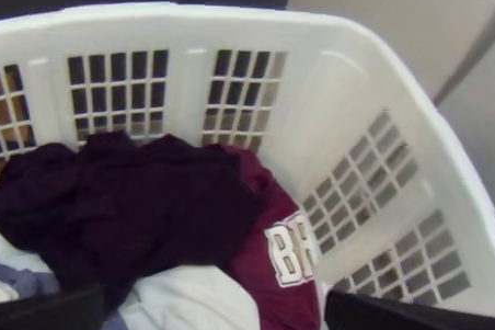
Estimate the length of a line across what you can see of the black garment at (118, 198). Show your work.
Real size ~ 16.1 cm
Edge pixels: (93, 136), (150, 275)
Size in the image = sqrt((150 - 93)**2 + (275 - 136)**2) = 150 px
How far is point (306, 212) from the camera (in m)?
0.494
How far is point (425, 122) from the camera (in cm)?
30.6
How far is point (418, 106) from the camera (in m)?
0.310
